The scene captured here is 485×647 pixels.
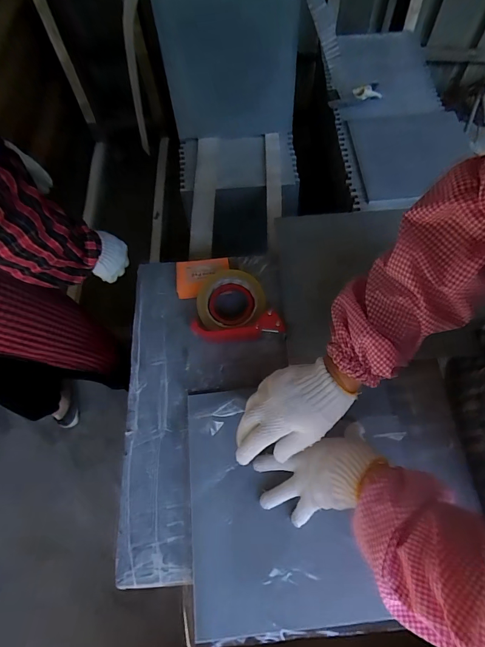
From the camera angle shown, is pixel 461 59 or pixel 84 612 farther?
pixel 461 59

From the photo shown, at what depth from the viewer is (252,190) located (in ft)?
3.197

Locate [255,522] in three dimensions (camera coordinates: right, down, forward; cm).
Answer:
(1.9, 26.7, 46.9)

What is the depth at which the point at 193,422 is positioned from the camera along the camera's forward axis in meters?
0.529

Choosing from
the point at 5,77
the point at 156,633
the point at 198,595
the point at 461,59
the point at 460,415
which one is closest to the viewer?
the point at 198,595

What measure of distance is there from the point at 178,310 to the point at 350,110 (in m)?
0.853

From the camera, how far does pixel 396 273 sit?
1.139 ft

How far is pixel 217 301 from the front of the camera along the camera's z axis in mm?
647

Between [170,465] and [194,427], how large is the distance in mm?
64

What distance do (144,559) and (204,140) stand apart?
102.6cm

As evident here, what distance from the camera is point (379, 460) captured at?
0.383 metres

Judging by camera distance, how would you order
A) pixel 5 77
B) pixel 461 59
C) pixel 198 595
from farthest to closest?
pixel 461 59
pixel 5 77
pixel 198 595

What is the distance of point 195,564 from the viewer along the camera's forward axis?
1.494ft

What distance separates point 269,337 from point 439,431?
0.289 m

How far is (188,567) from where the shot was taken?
0.465 metres

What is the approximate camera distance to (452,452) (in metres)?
0.484

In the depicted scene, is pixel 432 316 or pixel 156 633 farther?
pixel 156 633

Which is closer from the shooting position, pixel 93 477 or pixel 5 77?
pixel 93 477

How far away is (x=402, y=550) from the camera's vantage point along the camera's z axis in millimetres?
300

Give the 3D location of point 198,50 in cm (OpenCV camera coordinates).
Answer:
(-10.9, -69.6, 93.2)

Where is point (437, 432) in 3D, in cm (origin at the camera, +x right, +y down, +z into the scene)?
(28.6, 16.0, 50.6)

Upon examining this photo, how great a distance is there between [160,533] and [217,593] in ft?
0.347

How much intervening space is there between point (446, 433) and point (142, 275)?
1.871 feet
